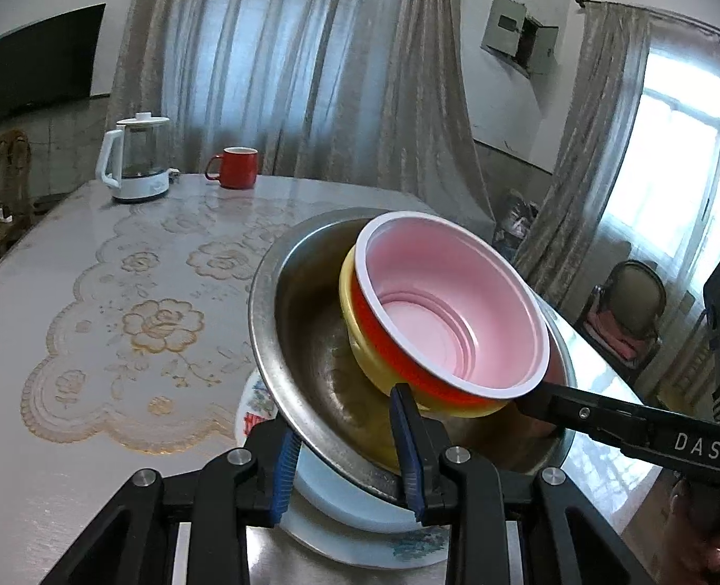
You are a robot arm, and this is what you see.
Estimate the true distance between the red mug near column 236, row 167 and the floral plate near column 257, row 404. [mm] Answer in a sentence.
As the crow flies, the red mug near column 236, row 167 to the floral plate near column 257, row 404 is 595 mm.

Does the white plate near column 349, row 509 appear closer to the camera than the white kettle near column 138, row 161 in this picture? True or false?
true

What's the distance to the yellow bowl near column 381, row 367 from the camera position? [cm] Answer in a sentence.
The distance from the camera to the yellow bowl near column 381, row 367 is 12.3 cm.

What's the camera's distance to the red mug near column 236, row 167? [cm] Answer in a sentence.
The camera is separated from the red mug near column 236, row 167 by 63.2 cm.

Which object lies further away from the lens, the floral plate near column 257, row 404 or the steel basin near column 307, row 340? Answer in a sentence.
When the floral plate near column 257, row 404 and the steel basin near column 307, row 340 are compared by camera distance, the farther is the floral plate.

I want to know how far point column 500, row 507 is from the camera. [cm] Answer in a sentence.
The estimated depth of point column 500, row 507 from the camera is 5.4 cm.

